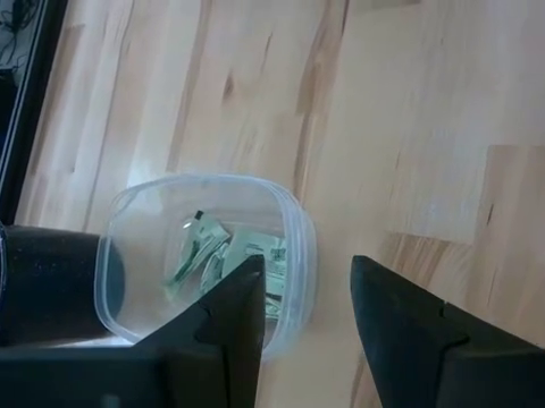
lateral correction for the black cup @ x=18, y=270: Left.
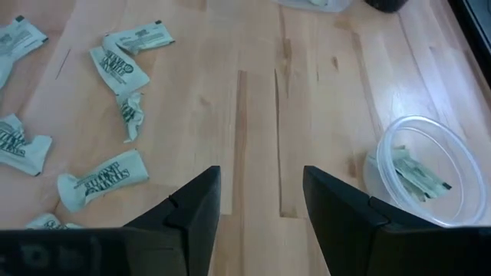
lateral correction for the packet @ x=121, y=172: Left.
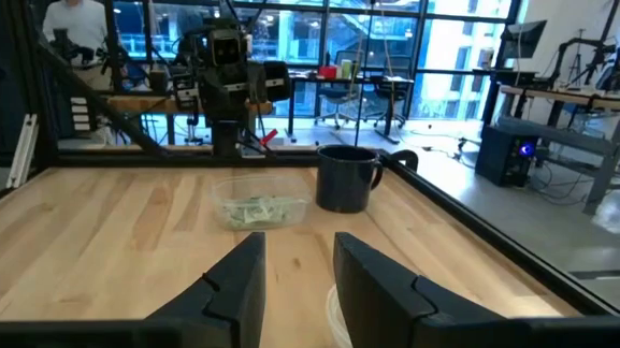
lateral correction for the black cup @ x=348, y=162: Right.
